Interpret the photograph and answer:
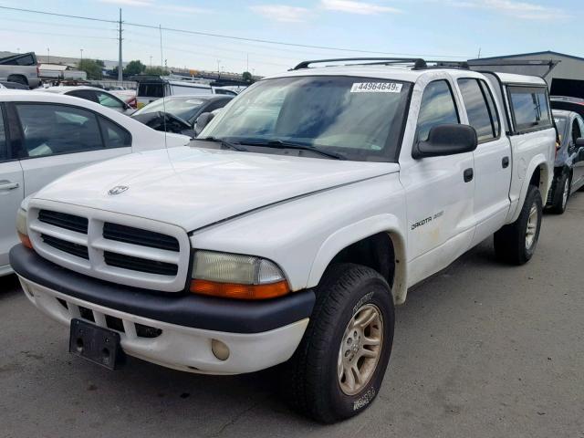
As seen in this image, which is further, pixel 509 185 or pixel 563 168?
pixel 563 168

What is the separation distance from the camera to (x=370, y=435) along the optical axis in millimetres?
2908

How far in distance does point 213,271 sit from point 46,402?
4.73 feet

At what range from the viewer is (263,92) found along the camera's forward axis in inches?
167

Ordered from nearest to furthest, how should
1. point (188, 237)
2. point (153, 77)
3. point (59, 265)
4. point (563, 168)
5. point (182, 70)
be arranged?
point (188, 237) < point (59, 265) < point (563, 168) < point (153, 77) < point (182, 70)

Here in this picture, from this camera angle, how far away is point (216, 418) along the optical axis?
9.86 ft

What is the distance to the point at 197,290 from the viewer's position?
2.43 meters

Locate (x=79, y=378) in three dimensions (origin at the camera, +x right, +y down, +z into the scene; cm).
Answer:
(-123, 93, 338)

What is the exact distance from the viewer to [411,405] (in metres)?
3.19

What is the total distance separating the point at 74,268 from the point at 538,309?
367cm

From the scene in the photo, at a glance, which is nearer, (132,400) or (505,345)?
(132,400)

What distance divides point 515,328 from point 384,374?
1463mm

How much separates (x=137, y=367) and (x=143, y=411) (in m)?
0.51

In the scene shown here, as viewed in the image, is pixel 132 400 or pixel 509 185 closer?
pixel 132 400

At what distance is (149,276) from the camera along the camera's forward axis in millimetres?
2512

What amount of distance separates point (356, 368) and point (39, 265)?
1.72 meters

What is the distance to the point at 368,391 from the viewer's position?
312cm

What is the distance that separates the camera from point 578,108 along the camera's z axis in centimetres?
1132

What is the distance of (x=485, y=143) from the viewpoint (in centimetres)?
448

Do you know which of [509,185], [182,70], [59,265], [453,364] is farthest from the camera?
[182,70]

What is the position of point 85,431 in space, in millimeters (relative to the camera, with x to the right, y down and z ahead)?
(-1019, 1046, 2865)

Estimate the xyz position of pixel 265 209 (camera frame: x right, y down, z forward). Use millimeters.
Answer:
(-117, -43, 2613)

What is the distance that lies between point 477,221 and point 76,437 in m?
3.04
